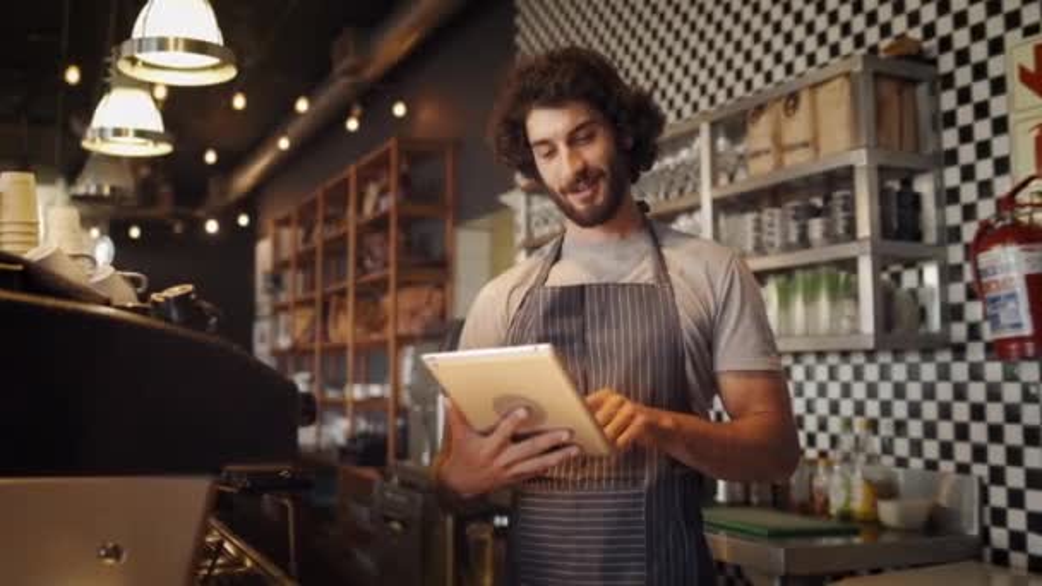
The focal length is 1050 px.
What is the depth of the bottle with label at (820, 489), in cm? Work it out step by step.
Edge pixels: (823, 456), (819, 515)
Actual size ≈ 18.8 cm
Size in pixels = √((823 - 819)² + (515 - 456)²) = 59 px
Depth = focal length · actual size / size in pixels = 1050 · 18.8 / 59 = 334.6 cm
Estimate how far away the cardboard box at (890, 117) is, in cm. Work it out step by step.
Edge pixels: (889, 77), (889, 149)
Actual size ≈ 20.7 cm
Size in pixels = 149 - 77 = 72 px
Depth = focal length · actual size / size in pixels = 1050 · 20.7 / 72 = 301.9 cm
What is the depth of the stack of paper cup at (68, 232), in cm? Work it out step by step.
Edge pixels: (69, 205), (69, 253)
Actual size ≈ 10.1 cm
Size in pixels = 253 - 205 = 48 px
Depth = focal length · actual size / size in pixels = 1050 · 10.1 / 48 = 220.9 cm
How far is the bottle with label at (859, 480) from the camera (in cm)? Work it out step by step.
Edge pixels: (863, 417), (863, 522)
Actual size ≈ 31.7 cm
Size in pixels = 522 - 417 = 105 px
Depth = focal length · actual size / size in pixels = 1050 · 31.7 / 105 = 317.0 cm
